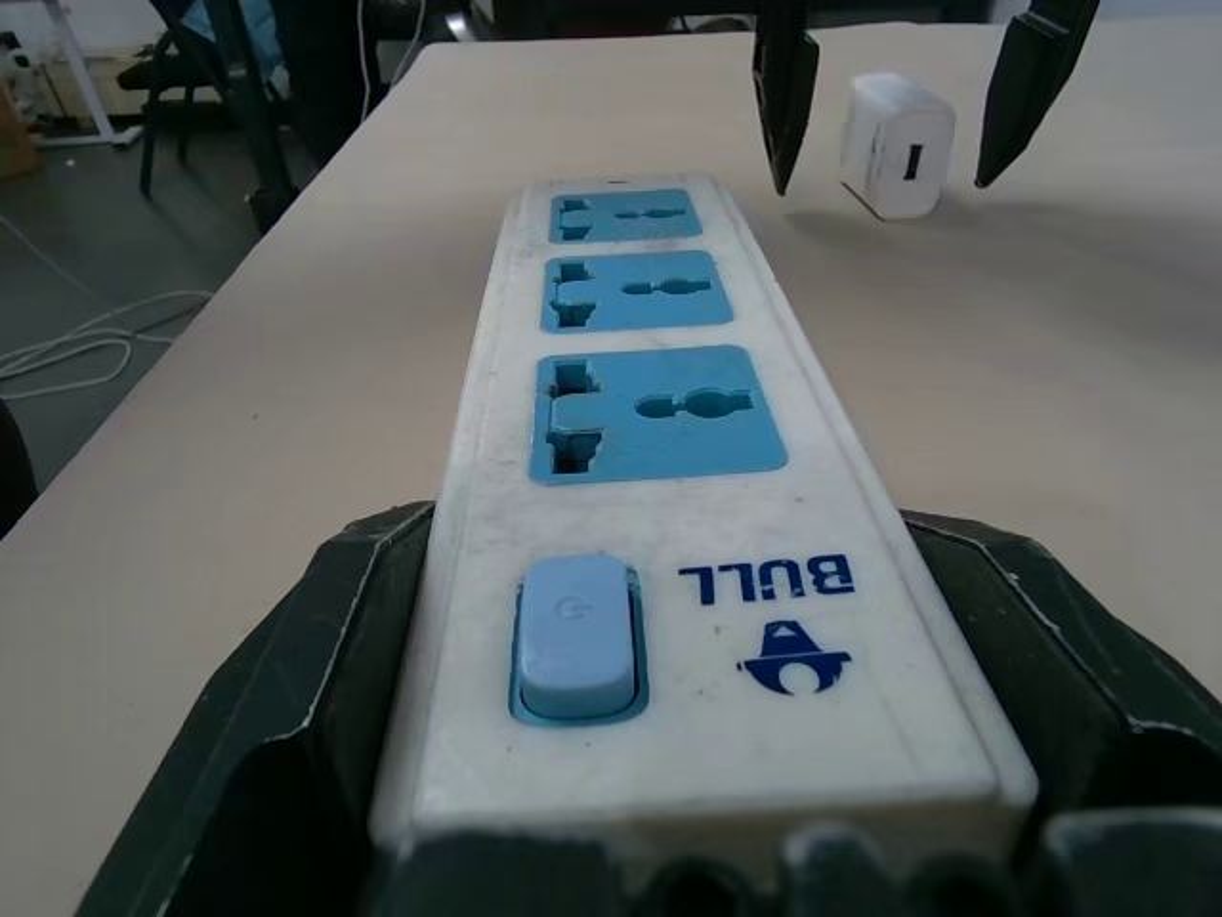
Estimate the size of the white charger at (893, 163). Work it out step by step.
Real size ~ 4.8 cm
Edges: (885, 219), (906, 79)
Size in the image = sqrt((906 - 885)**2 + (219 - 79)**2) = 142 px
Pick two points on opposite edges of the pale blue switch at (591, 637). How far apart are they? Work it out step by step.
Real size ~ 1.0 cm
Edges: (518, 637), (632, 637)
Size in the image = 632 - 518 = 114 px
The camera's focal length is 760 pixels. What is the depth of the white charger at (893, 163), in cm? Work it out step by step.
Distance from the camera = focal length * real size / size in the image = 760 * 4.8 / 142 = 25.7 cm
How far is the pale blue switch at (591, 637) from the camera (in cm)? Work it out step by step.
Distance from the camera = focal length * real size / size in the image = 760 * 1.0 / 114 = 6.7 cm
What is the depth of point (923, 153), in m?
0.24
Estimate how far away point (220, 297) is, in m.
0.23
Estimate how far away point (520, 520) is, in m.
0.08
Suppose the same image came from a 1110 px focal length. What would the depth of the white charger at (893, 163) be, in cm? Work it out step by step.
Distance from the camera = focal length * real size / size in the image = 1110 * 4.8 / 142 = 37.5 cm
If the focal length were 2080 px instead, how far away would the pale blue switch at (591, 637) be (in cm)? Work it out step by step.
Distance from the camera = focal length * real size / size in the image = 2080 * 1.0 / 114 = 18.2 cm
